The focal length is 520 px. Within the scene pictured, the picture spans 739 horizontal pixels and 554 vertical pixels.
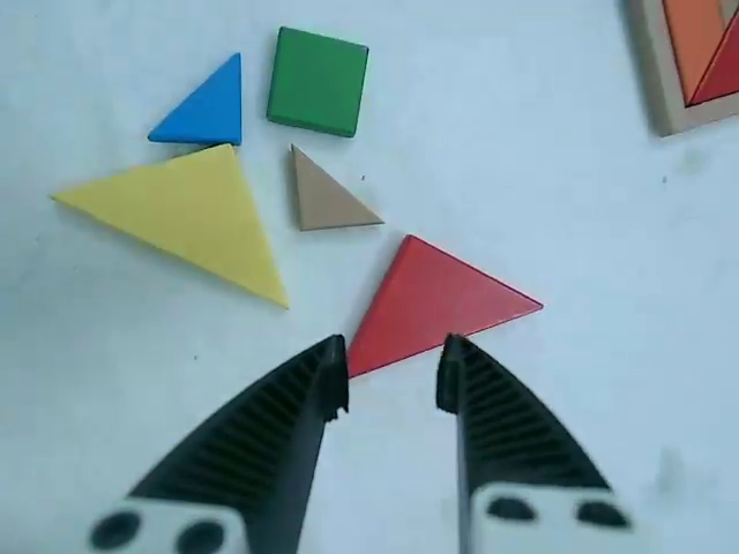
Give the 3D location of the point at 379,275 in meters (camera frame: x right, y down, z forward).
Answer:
(-0.001, -0.001, 0.215)

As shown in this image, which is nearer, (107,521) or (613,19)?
(107,521)

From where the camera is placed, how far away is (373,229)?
0.214m

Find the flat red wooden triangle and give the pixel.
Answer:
(432, 300)

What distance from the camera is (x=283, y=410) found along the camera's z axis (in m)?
0.100

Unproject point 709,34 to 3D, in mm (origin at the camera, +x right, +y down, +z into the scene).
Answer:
(137, -102, 218)

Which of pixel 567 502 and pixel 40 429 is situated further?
pixel 40 429

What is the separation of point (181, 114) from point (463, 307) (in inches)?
5.14

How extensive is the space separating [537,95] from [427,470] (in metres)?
0.166

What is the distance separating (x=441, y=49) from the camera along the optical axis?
0.212m

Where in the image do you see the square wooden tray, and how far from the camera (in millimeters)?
[657,81], 221 millimeters

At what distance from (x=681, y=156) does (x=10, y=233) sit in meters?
0.275

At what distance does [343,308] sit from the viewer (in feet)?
0.703

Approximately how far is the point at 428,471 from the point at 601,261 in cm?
11.8

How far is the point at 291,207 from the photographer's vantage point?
0.683 ft

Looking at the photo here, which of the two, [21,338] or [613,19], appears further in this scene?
[613,19]

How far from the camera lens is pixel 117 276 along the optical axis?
0.658 ft

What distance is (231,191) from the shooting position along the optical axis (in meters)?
0.197

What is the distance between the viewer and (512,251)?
8.77 inches
